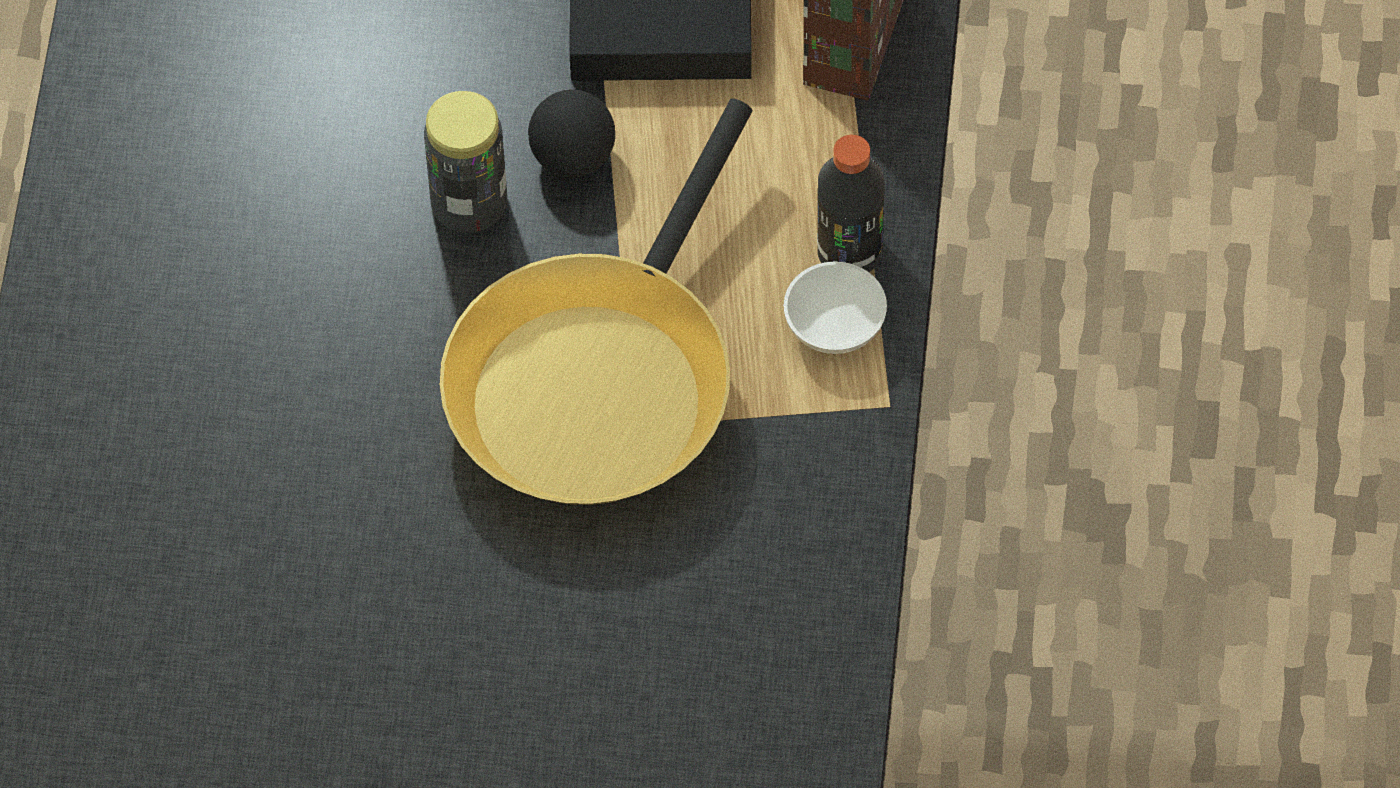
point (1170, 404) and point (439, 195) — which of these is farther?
point (1170, 404)

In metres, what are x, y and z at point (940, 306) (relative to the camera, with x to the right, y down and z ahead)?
(0.243, -0.088, 5.836)

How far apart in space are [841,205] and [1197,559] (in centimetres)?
103.5

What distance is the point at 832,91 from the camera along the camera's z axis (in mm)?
4960

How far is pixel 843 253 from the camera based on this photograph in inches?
190.32

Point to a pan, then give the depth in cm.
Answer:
[593,363], 482.2 cm

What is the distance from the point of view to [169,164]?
4.933 metres

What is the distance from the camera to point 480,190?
4.835 metres

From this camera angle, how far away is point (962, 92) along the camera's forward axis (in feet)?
19.575

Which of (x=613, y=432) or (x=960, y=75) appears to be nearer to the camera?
(x=613, y=432)

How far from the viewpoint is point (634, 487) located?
4762mm

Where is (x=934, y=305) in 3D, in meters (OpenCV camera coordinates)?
(0.237, -0.089, 5.836)

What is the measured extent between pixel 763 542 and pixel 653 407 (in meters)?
0.156

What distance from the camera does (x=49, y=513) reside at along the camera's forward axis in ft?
15.621

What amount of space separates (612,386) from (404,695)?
331 mm

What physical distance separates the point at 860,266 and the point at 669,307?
0.547 ft

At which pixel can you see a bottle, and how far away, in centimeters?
(850, 206), 477.2 centimeters

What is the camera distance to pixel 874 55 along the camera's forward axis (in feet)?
16.148

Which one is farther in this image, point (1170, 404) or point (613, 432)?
point (1170, 404)
